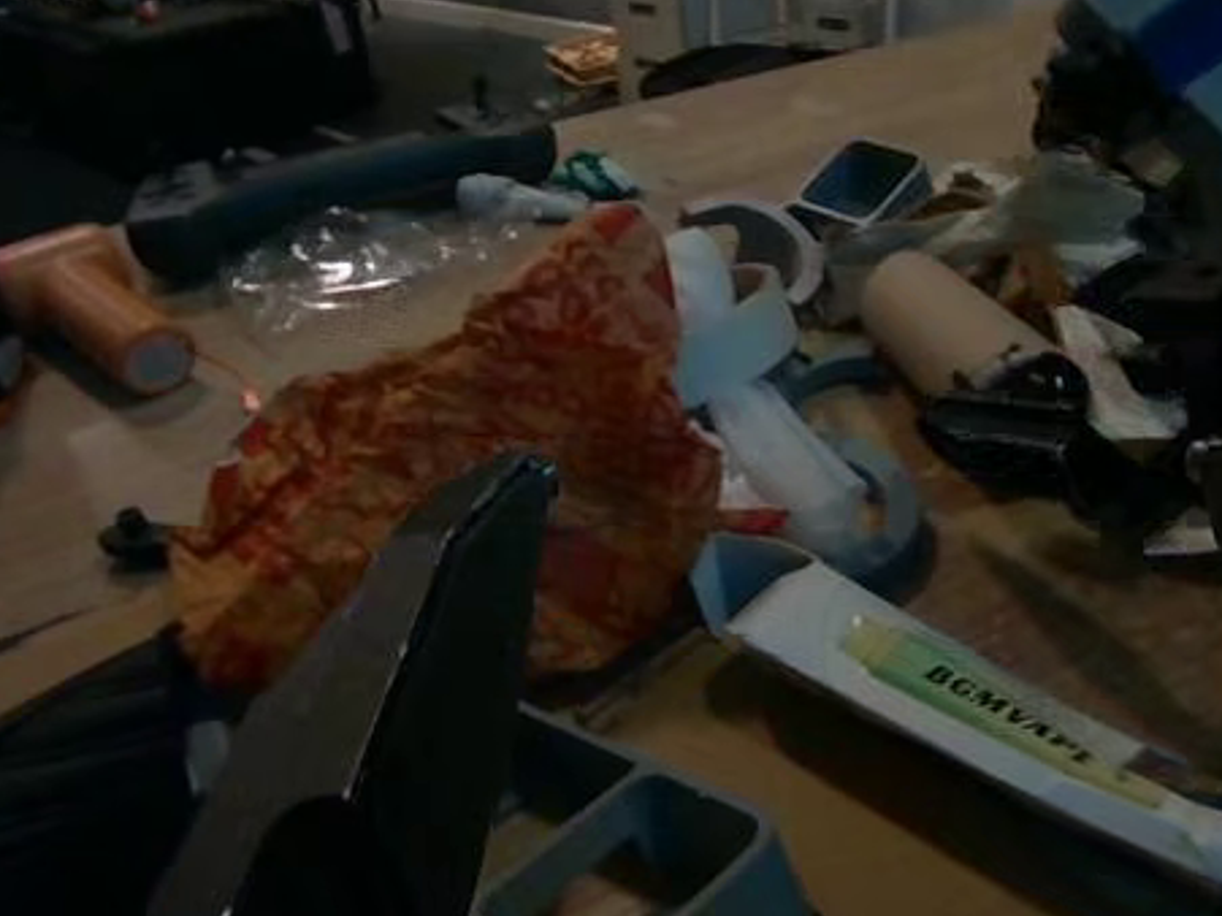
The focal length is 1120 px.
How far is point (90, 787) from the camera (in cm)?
23.9
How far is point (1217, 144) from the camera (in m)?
0.225
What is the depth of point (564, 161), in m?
0.642
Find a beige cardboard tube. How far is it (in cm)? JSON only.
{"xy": [930, 318], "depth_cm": 37.3}
